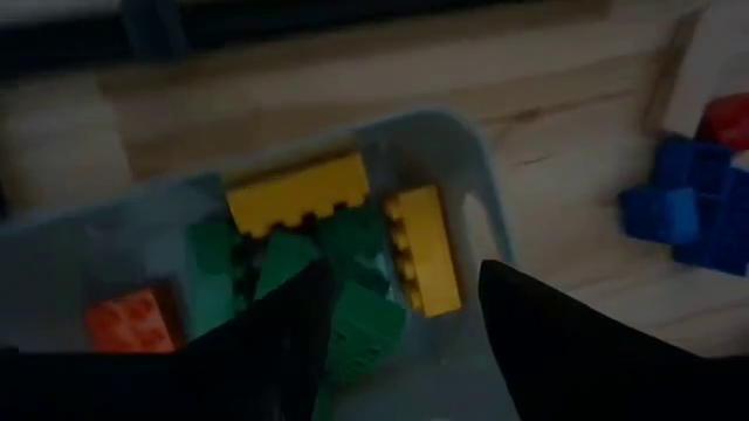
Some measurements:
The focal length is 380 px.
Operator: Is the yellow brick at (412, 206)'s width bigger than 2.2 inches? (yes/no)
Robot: no
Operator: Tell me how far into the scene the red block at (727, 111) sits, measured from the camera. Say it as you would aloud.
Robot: nine inches
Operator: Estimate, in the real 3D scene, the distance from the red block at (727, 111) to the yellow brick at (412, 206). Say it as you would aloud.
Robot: eight inches
